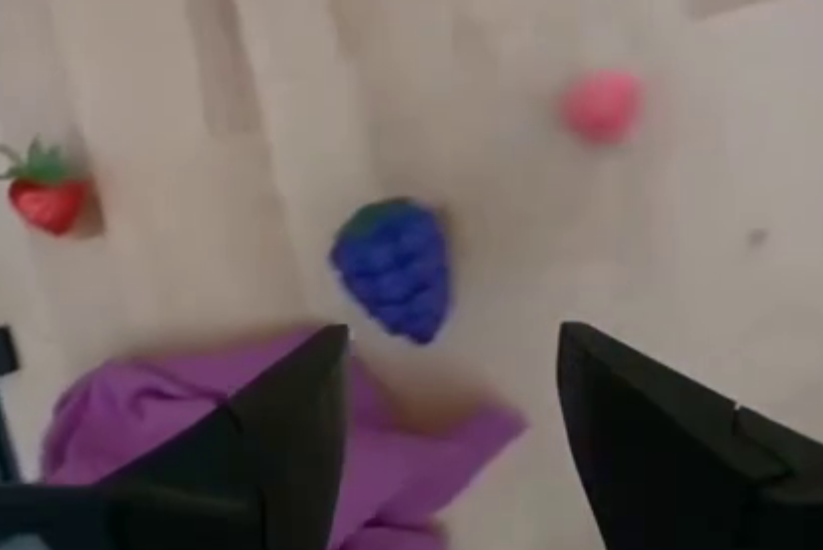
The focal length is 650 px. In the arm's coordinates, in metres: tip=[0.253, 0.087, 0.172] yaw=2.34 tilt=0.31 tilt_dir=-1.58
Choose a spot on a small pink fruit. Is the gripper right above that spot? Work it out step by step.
Small pink fruit: pixel (602, 97)
Spot straight below the gripper: (508, 225)
Offset right in the image ≈ 0.036 m
Offset up in the image ≈ 0.053 m
Image right, in the arm's axes = (cos(yaw), sin(yaw)) = (cos(2.34), sin(2.34)) = (-0.696, 0.718)
Image up, in the arm's axes = (-sin(yaw), cos(yaw)) = (-0.718, -0.696)
Move = offset right · image right + offset up · image up = 0.036 · (-0.696, 0.718) + 0.053 · (-0.718, -0.696) = (-0.063, -0.011) m
Target = tip + move = (0.253, 0.087) + (-0.063, -0.011) = (0.190, 0.076) m
Distance to move = √((-0.063)² + (-0.011)²) = 0.064 m
Lined up (within 0.02 m)? 0.064 ≥ 0.02, so no
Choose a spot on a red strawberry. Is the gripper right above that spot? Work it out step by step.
Red strawberry: pixel (48, 193)
Spot straight below the gripper: (508, 225)
Offset right in the image ≈ -0.210 m
Offset up in the image ≈ 0.014 m
Image right, in the arm's axes = (cos(yaw), sin(yaw)) = (cos(2.34), sin(2.34)) = (-0.696, 0.718)
Image up, in the arm's axes = (-sin(yaw), cos(yaw)) = (-0.718, -0.696)
Move = offset right · image right + offset up · image up = -0.210 · (-0.696, 0.718) + 0.014 · (-0.718, -0.696) = (0.136, -0.161) m
Target = tip + move = (0.253, 0.087) + (0.136, -0.161) = (0.389, -0.074) m
Distance to move = √(0.136² + (-0.161)²) = 0.211 m
Lined up (within 0.02 m)? 0.211 ≥ 0.02, so no
